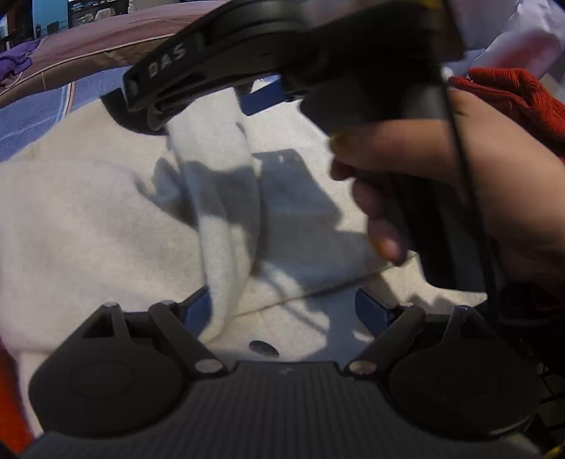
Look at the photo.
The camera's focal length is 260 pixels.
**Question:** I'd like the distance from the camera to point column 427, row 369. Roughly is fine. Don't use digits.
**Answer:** five centimetres

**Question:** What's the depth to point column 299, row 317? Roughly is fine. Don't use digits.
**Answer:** seventeen centimetres

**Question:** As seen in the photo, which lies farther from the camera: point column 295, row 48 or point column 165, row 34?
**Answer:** point column 165, row 34

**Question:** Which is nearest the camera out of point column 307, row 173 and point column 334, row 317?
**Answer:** point column 334, row 317

